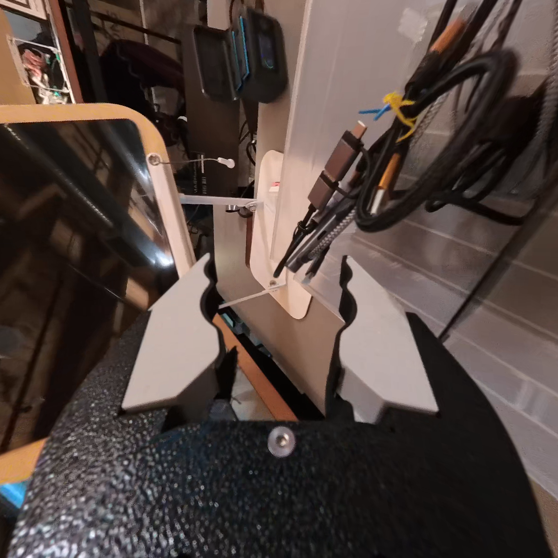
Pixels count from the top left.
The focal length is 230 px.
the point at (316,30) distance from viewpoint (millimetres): 142
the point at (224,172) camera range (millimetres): 465
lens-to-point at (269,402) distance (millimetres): 401
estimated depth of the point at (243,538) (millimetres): 38
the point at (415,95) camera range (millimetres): 99
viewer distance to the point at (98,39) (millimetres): 1040
